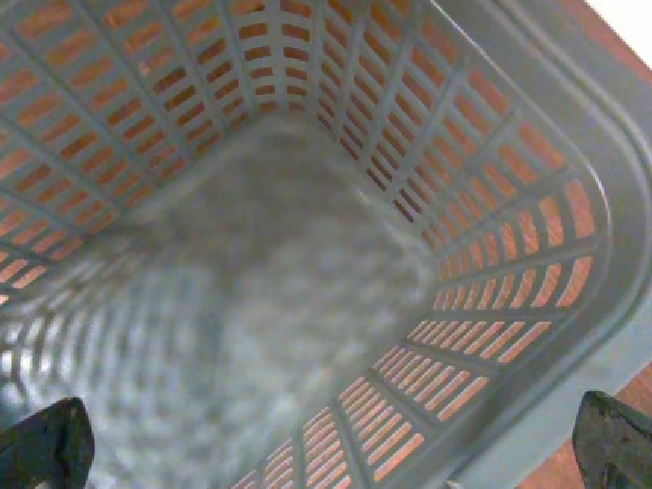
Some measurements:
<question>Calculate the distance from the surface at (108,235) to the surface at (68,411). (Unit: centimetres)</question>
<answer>36.5 cm</answer>
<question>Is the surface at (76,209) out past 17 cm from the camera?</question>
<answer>Yes</answer>
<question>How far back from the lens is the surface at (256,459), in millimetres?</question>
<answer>393 mm</answer>
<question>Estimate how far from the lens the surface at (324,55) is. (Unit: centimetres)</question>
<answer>34.8 cm</answer>
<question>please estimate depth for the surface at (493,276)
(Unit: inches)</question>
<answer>12.3 in</answer>
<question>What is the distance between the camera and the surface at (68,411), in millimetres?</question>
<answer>90 mm</answer>
